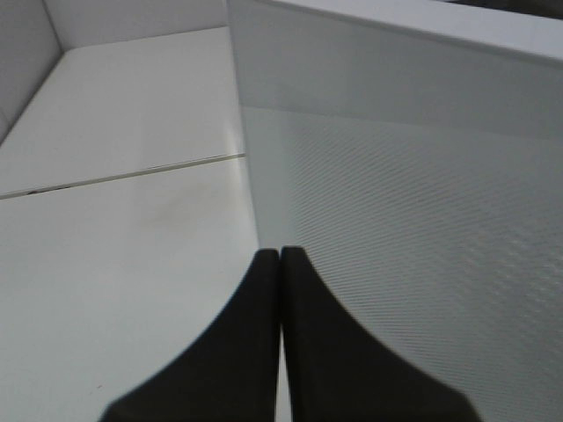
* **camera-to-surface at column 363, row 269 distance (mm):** 255
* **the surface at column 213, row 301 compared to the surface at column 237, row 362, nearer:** surface at column 237, row 362
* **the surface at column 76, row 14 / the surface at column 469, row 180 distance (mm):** 1052
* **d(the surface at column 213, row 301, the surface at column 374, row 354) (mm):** 332
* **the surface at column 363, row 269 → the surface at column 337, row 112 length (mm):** 95
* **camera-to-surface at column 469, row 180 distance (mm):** 171
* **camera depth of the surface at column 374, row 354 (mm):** 70
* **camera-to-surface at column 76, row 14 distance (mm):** 988
